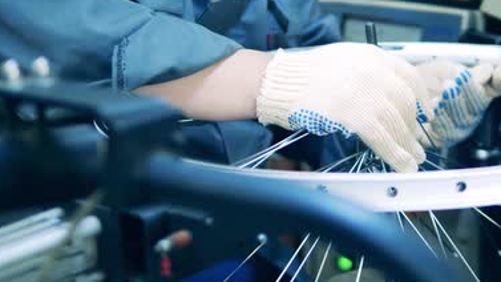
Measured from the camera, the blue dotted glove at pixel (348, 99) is one hundred nineteen centimetres away.
